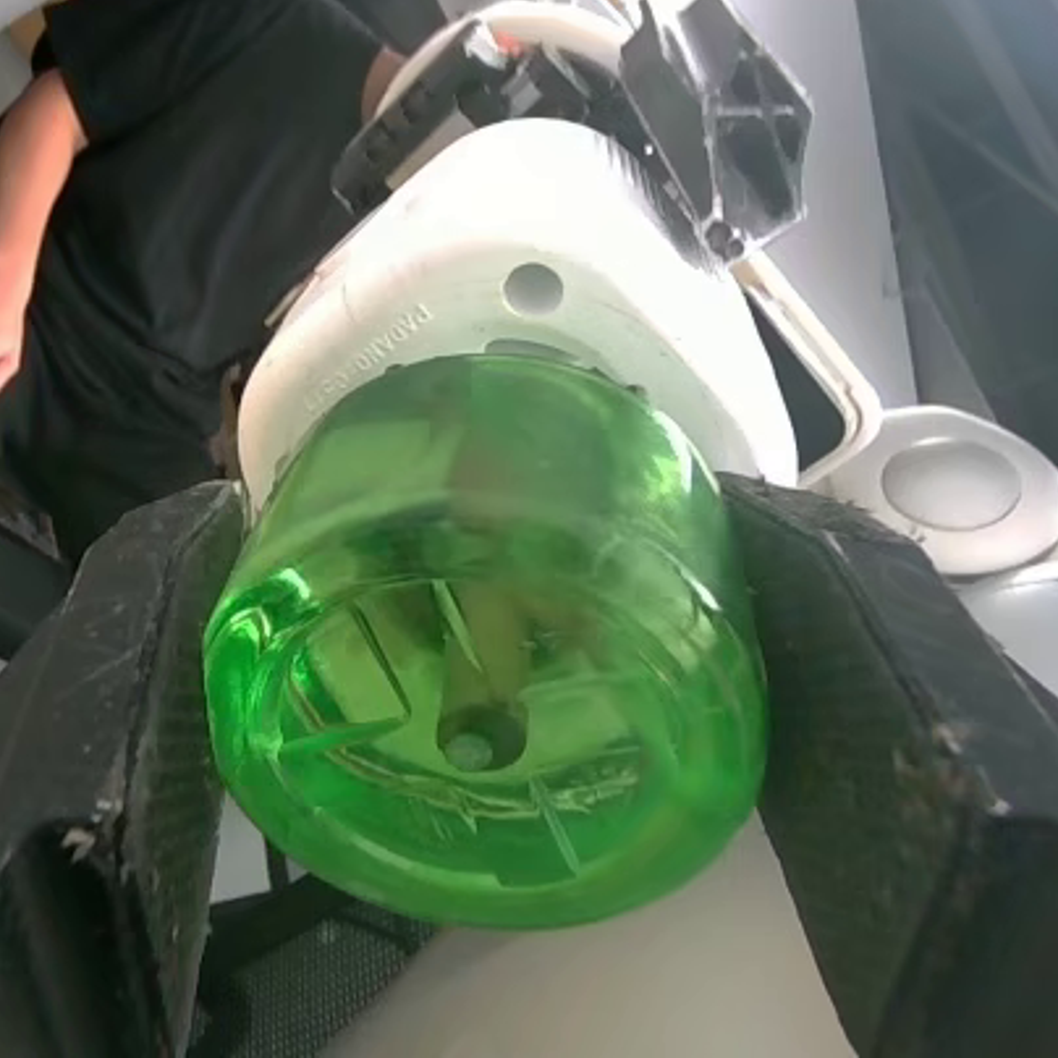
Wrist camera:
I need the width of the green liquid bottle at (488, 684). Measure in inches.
1.6
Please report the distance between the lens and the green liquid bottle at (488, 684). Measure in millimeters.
77
